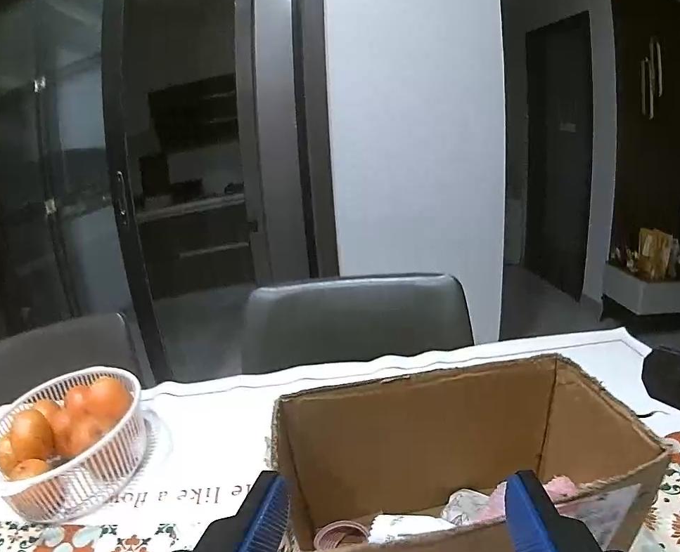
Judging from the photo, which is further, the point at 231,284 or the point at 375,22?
the point at 231,284

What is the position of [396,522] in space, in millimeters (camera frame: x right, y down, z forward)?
(35, 165, 255)

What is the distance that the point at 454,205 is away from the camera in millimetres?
1406

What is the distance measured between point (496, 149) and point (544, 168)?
2058 mm

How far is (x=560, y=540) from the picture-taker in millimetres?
73

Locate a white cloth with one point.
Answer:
(409,527)

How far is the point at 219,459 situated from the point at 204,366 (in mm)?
1832

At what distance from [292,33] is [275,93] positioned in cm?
22.6

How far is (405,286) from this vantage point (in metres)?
0.684

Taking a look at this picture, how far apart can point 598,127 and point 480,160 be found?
1536 millimetres

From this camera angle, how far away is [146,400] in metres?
0.595

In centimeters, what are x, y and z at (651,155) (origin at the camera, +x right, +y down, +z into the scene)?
(182.8, -85.5, 208.0)

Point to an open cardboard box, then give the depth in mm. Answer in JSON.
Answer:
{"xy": [458, 425], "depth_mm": 318}

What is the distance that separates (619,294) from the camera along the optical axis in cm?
211.5

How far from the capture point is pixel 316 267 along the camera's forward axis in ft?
4.786

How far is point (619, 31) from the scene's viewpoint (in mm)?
1870

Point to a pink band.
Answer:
(342, 530)

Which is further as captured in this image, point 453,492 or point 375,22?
point 375,22

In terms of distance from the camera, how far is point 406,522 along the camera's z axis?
10.03 inches

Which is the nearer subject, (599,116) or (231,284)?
(599,116)
